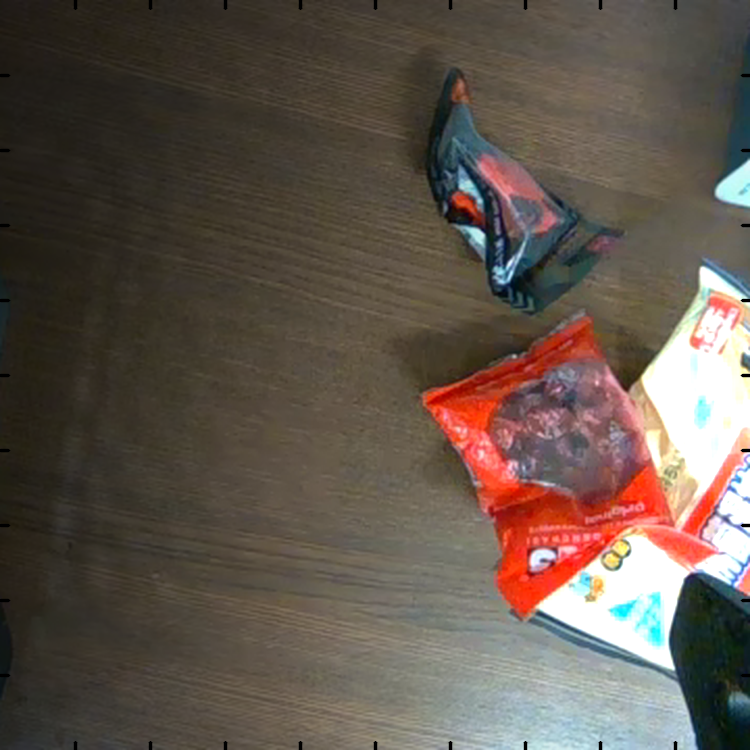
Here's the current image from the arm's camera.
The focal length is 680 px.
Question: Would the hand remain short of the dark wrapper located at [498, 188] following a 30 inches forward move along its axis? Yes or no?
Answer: no

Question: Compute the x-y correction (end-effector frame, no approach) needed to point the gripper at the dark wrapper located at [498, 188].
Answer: right by 3.3 inches; up by 0.1 inches

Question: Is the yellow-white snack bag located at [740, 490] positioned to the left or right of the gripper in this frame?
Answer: right

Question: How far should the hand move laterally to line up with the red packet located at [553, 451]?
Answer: right by 4.4 inches

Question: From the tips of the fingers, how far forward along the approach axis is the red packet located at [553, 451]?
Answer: approx. 9.3 inches

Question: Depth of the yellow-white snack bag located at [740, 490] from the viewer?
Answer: approx. 13.6 inches

